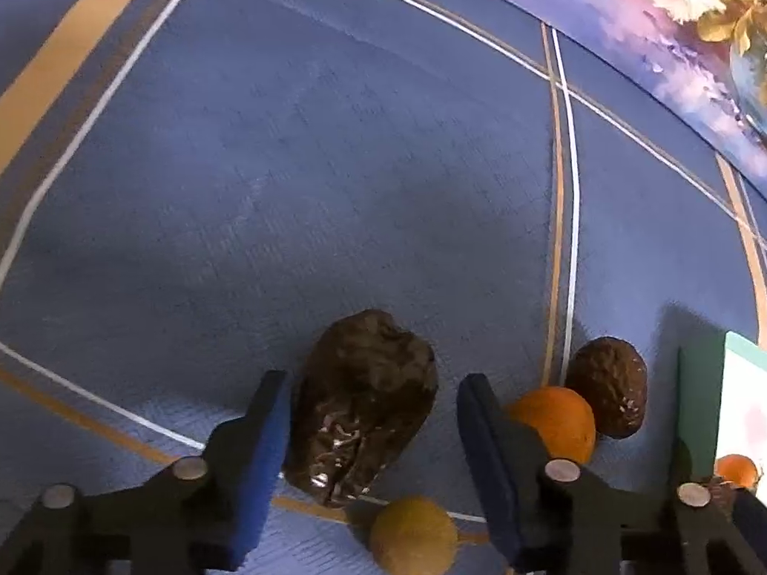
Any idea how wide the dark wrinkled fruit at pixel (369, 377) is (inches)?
Best guess: 1.3 in.
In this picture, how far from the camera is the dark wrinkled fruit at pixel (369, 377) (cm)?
Depth: 11.0 cm.
